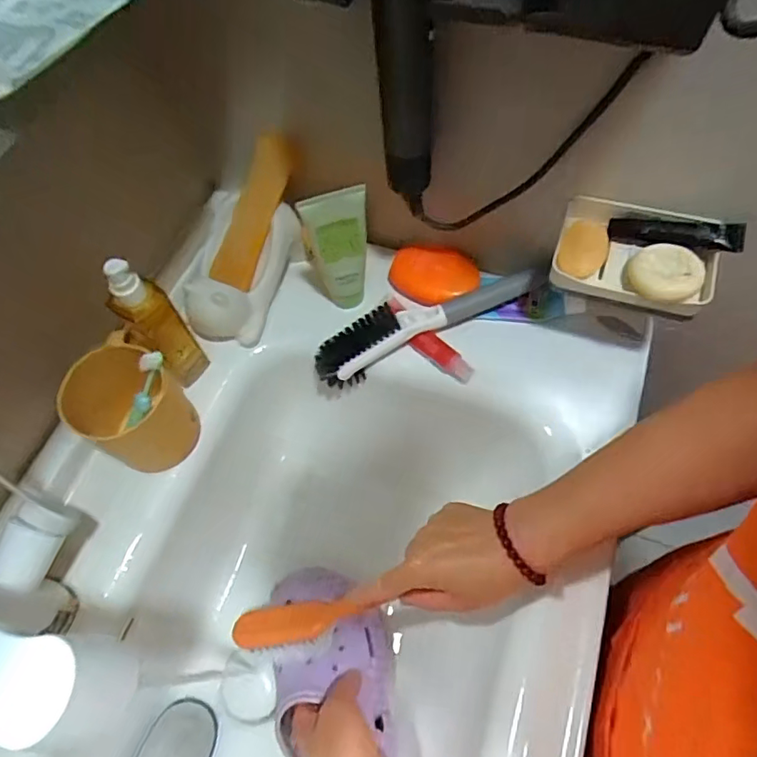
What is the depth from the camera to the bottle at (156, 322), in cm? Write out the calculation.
Edges: (107, 259), (190, 386)
Real size across the view ≈ 13.6 cm
Size in the image = √((190 - 107)² + (386 - 259)²) = 152 px
Focal length ≈ 540 px
Depth = focal length · real size / size in the image = 540 · 13.6 / 152 = 48.3 cm
